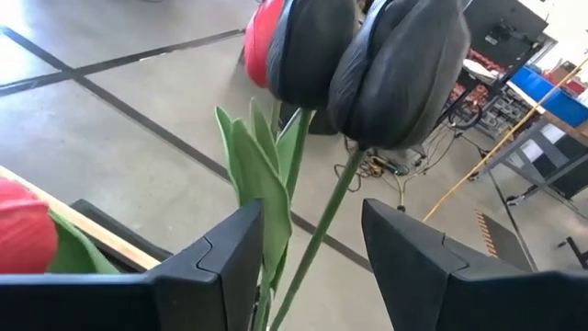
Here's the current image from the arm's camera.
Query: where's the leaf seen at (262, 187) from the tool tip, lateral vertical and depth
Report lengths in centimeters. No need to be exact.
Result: left by 2 cm; up by 1 cm; forward by 0 cm
